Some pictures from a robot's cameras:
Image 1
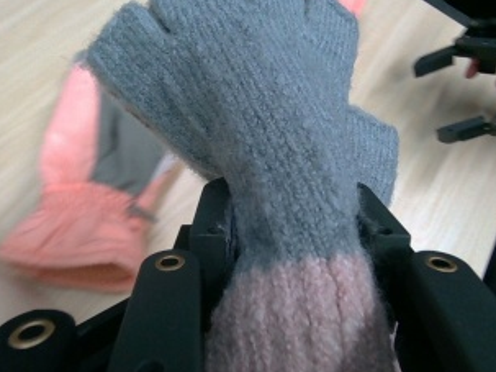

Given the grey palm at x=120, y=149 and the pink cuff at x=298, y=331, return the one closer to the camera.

the pink cuff

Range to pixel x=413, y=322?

6.8 cm

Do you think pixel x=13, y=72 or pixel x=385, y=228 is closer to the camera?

pixel x=385, y=228

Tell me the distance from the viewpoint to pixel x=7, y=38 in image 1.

34.3 cm

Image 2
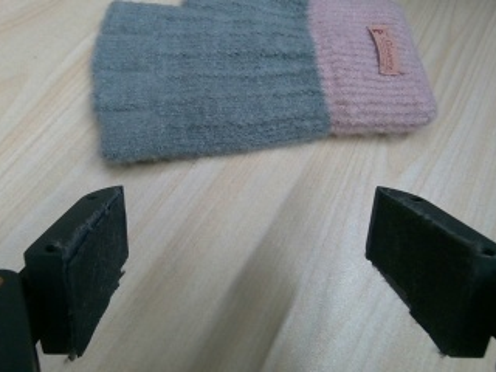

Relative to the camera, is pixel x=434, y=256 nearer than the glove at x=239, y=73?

yes

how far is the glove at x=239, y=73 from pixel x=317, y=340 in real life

11.7 cm

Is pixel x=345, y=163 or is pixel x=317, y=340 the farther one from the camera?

pixel x=345, y=163

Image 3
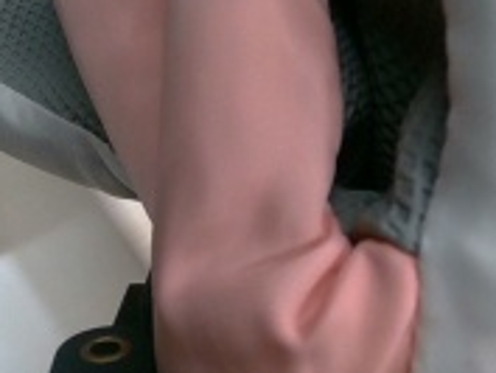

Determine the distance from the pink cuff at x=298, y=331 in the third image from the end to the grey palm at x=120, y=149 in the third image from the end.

24.9 cm

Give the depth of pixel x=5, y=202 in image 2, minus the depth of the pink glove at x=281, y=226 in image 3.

5.8 cm

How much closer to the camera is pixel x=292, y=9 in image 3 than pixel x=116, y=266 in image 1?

19.5 cm

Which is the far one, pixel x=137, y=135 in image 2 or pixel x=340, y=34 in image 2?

pixel x=340, y=34 in image 2

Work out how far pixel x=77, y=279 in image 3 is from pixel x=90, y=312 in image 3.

1.9 cm

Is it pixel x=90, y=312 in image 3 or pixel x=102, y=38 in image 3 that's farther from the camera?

pixel x=90, y=312 in image 3

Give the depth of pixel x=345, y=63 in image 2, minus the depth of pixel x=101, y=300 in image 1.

-11.0 cm

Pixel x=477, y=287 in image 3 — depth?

6.2 cm

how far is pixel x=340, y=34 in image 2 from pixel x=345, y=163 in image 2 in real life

6.4 cm

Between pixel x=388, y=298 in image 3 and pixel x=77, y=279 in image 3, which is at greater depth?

pixel x=77, y=279 in image 3

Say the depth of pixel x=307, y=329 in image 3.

6.2 cm

